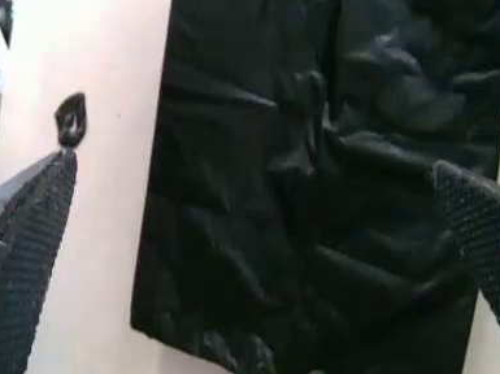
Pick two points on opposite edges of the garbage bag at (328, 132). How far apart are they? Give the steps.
Physical size ~ 30.3 cm
Edge pixels: (158, 110), (498, 155)
Size in pixels = sqrt((498 - 158)**2 + (155 - 110)**2) = 343 px
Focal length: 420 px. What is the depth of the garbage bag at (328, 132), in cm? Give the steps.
Depth = focal length * physical size / size in pixels = 420 * 30.3 / 343 = 37.1 cm
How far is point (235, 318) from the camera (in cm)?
46.0
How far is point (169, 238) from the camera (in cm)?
45.8
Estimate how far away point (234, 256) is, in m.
0.461
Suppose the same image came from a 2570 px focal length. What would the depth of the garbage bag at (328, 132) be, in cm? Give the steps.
Depth = focal length * physical size / size in pixels = 2570 * 30.3 / 343 = 227.0 cm
